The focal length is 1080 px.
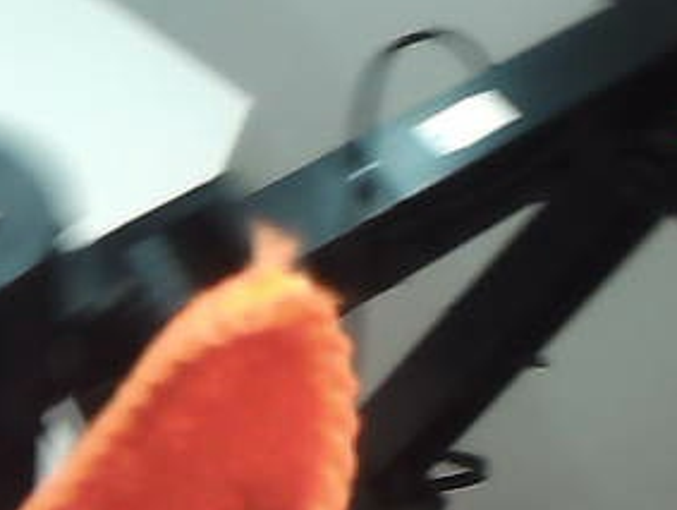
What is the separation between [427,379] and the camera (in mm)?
517

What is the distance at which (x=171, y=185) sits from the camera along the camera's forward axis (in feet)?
2.990

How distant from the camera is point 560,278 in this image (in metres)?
0.478

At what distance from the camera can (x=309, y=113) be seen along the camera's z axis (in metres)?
1.395

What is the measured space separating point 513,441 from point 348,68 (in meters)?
0.616

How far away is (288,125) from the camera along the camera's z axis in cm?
140.7

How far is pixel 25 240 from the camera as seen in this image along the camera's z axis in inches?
10.18

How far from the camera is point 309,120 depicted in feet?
4.596

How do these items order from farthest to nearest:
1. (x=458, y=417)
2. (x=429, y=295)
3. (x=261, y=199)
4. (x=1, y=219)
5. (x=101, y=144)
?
(x=429, y=295) > (x=101, y=144) > (x=458, y=417) > (x=261, y=199) > (x=1, y=219)

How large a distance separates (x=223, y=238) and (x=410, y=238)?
63 millimetres

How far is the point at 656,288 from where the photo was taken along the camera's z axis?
4.762 feet

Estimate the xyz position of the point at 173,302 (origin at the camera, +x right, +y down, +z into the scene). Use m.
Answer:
(-0.049, 0.014, 0.332)

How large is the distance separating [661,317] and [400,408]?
1035mm

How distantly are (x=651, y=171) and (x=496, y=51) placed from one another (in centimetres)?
91.4

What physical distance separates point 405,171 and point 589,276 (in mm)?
148

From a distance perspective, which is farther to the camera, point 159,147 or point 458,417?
point 159,147

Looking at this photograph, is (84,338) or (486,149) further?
(486,149)

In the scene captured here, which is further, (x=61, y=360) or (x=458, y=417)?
(x=458, y=417)

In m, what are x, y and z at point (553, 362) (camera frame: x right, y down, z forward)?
(0.303, 0.152, 1.531)

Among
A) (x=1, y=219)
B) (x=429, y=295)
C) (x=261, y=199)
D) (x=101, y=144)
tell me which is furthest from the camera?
(x=429, y=295)

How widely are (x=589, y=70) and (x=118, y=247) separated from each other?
0.179 metres

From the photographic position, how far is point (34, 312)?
266 millimetres

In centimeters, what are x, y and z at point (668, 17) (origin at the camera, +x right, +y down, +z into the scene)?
(12.6, -9.0, 40.1)
